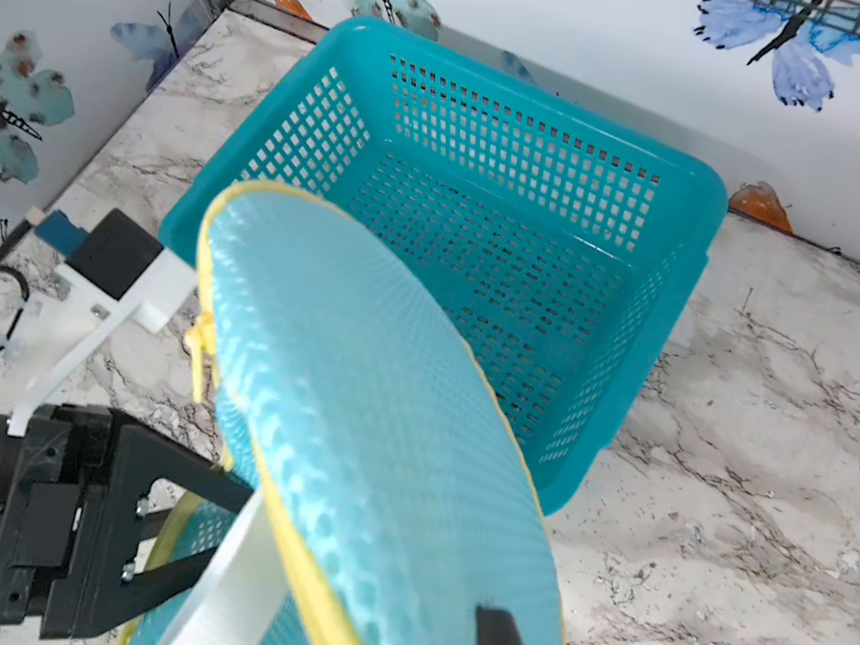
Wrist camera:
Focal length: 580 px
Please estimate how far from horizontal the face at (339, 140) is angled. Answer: 75°
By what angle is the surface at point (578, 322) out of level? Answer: 3°
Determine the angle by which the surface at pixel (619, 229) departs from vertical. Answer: 16°
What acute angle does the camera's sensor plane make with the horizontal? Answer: 25°
